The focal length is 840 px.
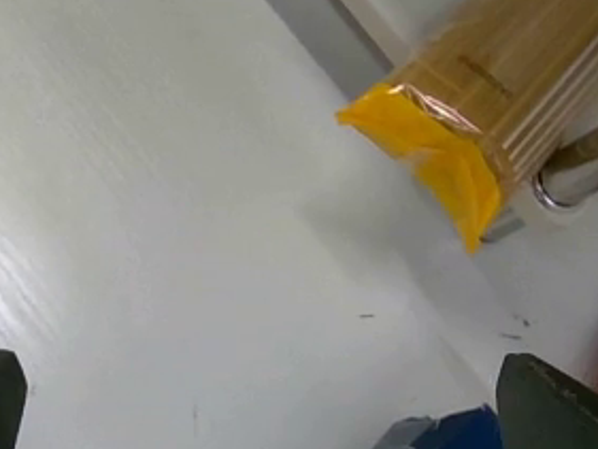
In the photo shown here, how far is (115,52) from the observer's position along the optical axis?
1.341 ft

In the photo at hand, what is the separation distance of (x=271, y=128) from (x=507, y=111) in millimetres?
128

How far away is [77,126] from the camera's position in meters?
0.393

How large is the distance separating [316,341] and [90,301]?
10.8cm

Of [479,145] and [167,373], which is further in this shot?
[167,373]

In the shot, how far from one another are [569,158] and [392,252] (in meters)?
0.103

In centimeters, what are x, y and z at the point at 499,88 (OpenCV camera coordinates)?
(8.1, -5.5, 34.2)

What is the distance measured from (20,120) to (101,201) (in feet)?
0.172

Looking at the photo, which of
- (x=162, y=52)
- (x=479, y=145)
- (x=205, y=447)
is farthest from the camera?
(x=162, y=52)

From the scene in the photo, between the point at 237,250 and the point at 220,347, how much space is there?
48mm

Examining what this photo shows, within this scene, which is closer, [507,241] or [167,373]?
[167,373]

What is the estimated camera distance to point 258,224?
407mm

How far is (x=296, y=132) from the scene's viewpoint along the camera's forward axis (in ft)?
1.399

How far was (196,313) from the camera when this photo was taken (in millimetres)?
386

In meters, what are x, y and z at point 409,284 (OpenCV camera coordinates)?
(0.056, 0.030, 0.423)

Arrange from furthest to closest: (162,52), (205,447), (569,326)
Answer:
(569,326)
(162,52)
(205,447)

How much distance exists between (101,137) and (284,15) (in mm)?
118

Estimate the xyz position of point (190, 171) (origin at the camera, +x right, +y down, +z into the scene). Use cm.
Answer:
(-5.2, -2.5, 40.4)

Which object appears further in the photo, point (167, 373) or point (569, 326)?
point (569, 326)

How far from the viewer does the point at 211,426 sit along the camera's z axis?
37.5cm

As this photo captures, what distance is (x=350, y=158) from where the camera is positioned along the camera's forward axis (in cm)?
43.2

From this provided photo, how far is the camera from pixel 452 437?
0.334 m

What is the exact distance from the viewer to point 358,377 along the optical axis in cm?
40.2
